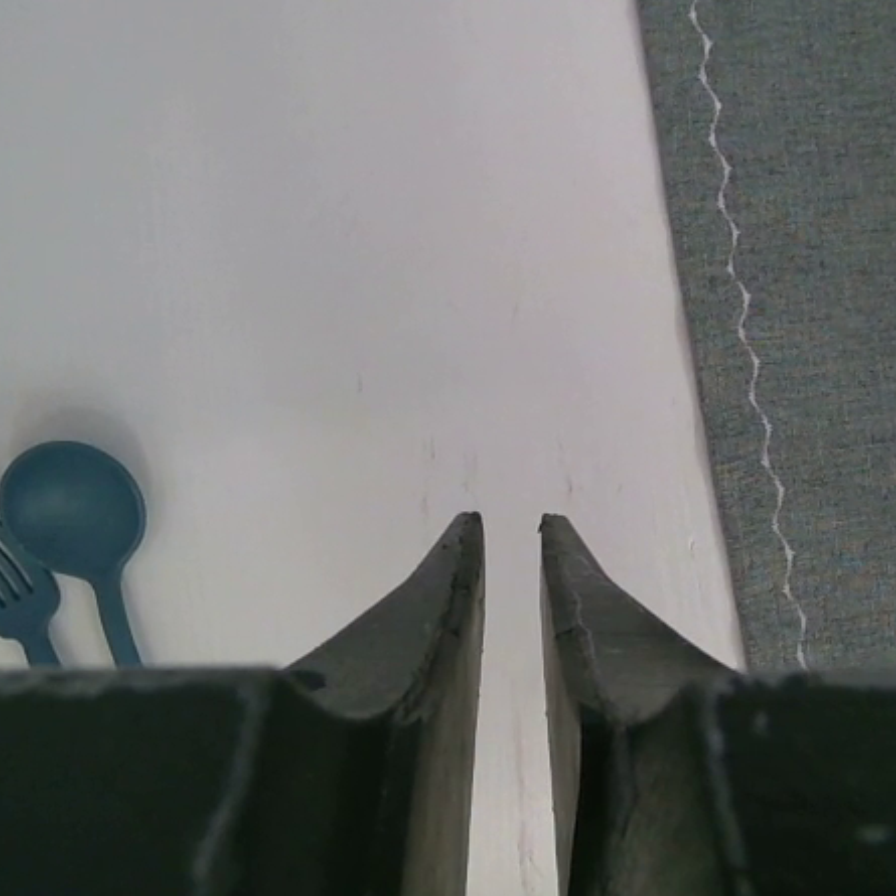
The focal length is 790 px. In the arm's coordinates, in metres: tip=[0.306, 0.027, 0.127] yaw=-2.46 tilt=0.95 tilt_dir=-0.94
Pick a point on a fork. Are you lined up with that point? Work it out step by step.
Fork: pixel (13, 586)
Going straight down, the gripper lands at: (491, 519)
Offset right in the image ~ -0.153 m
Offset up in the image ~ -0.020 m
Image right, in the arm's axes = (cos(yaw), sin(yaw)) = (cos(-2.46), sin(-2.46)) = (-0.777, -0.630)
Image up, in the arm's axes = (-sin(yaw), cos(yaw)) = (0.630, -0.777)
Move = offset right * image right + offset up * image up = -0.153 * (-0.777, -0.630) + (-0.020) * (0.630, -0.777) = (0.106, 0.112) m
Goal = tip + move = (0.306, 0.027) + (0.106, 0.112) = (0.412, 0.139) m
Distance to move = sqrt(0.106**2 + 0.112**2) = 0.154 m
Lined up (within 0.02 m)? 0.154 >= 0.02, so no
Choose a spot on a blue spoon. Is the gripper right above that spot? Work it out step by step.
Blue spoon: pixel (69, 502)
Going straight down, the gripper lands at: (491, 519)
Offset right in the image ~ -0.130 m
Offset up in the image ~ 0.006 m
Image right, in the arm's axes = (cos(yaw), sin(yaw)) = (cos(-2.46), sin(-2.46)) = (-0.777, -0.630)
Image up, in the arm's axes = (-sin(yaw), cos(yaw)) = (0.630, -0.777)
Move = offset right * image right + offset up * image up = -0.130 * (-0.777, -0.630) + 0.006 * (0.630, -0.777) = (0.105, 0.077) m
Goal = tip + move = (0.306, 0.027) + (0.105, 0.077) = (0.411, 0.104) m
Distance to move = sqrt(0.105**2 + 0.077**2) = 0.130 m
Lined up (within 0.02 m)? 0.130 >= 0.02, so no
